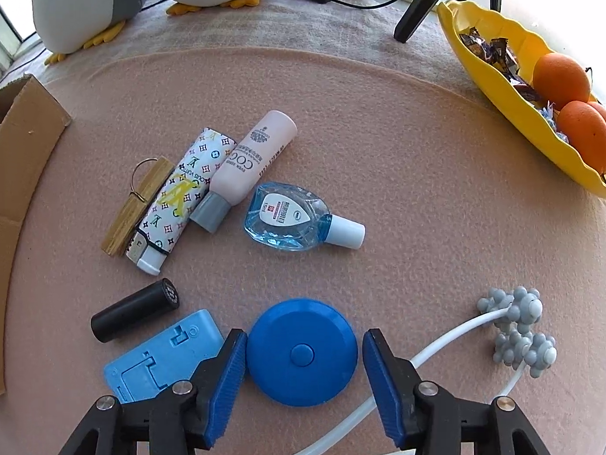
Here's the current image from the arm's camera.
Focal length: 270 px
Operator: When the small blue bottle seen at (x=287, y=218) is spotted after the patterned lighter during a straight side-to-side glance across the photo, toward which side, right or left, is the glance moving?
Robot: right
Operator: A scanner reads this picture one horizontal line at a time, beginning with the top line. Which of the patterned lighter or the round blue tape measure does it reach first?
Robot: the patterned lighter
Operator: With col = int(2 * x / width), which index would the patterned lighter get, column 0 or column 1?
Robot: column 0
